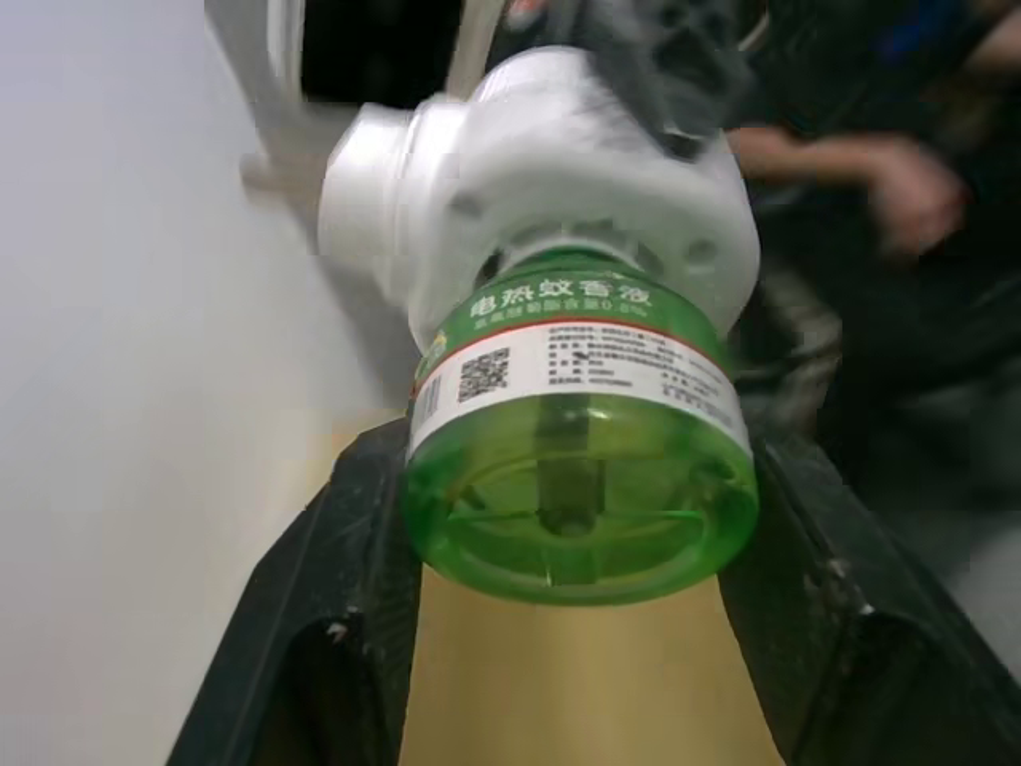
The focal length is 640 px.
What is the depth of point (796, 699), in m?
0.066
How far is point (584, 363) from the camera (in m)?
0.066
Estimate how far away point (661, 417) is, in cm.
6.4
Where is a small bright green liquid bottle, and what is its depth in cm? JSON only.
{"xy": [579, 471], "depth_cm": 6.6}
